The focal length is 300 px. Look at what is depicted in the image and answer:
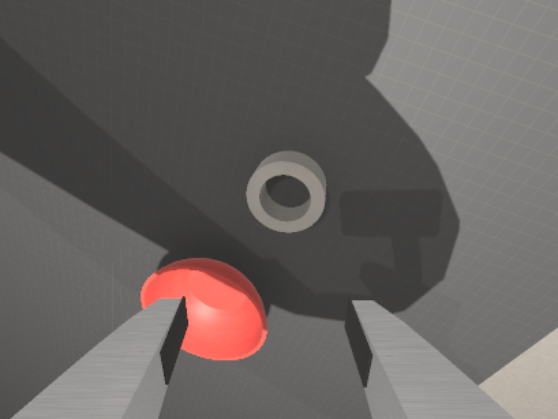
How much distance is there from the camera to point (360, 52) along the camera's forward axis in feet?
0.517

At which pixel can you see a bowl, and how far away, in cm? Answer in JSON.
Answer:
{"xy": [212, 307], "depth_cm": 26.8}

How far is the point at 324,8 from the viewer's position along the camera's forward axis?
151 mm

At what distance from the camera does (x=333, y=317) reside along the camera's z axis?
252 millimetres

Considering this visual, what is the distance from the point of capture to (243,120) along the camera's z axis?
18.5 centimetres

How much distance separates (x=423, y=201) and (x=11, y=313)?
0.464 m

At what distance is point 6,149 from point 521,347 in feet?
1.397

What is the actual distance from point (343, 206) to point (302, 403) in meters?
0.248

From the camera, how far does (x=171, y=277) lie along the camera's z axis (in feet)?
0.797

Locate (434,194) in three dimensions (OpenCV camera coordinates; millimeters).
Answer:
(93, -9, 187)

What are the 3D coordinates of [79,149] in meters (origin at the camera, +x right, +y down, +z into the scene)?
(-0.148, -0.044, 0.215)

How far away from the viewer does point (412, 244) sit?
0.206 metres

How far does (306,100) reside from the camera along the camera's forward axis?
17.3cm

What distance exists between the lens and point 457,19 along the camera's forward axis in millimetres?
145
